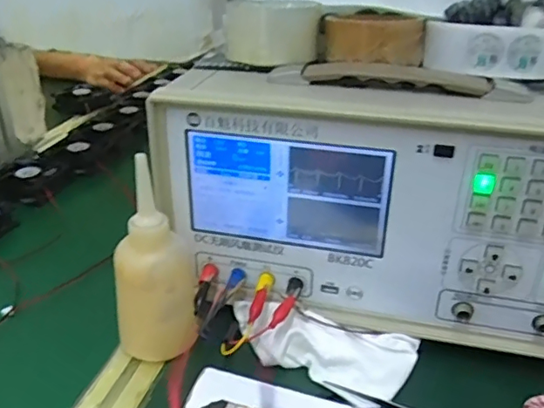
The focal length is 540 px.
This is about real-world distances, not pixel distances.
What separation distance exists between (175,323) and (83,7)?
47.6 cm

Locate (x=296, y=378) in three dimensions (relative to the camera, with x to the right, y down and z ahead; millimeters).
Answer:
(19, 136, 424)

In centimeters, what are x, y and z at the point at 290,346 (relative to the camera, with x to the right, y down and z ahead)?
(1.5, 11.2, 42.9)

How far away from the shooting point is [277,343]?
42.8 cm

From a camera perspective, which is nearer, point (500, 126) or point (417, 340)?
point (500, 126)

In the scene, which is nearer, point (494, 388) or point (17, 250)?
point (494, 388)

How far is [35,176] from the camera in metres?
0.680

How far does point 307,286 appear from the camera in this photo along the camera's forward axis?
1.487 ft

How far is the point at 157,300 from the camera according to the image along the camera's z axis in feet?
1.348

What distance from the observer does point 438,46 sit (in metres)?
0.435

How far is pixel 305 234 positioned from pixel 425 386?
159 mm

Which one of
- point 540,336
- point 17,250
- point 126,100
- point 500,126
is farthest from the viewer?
point 126,100

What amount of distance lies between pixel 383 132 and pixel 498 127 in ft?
0.239

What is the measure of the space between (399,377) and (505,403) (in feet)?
0.308

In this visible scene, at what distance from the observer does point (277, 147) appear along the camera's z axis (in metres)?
0.405

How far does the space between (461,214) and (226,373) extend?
0.206 m

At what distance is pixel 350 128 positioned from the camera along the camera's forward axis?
37.9 centimetres

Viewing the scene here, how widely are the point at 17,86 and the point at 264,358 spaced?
57.1cm

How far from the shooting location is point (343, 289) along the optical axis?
1.464 ft

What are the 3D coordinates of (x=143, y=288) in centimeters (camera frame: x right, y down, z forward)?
(-9.6, 6.3, 40.5)

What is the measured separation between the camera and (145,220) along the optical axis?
40.3cm

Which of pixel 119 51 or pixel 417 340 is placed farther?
pixel 119 51

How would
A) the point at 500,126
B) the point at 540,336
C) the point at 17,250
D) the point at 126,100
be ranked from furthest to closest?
the point at 126,100
the point at 17,250
the point at 540,336
the point at 500,126
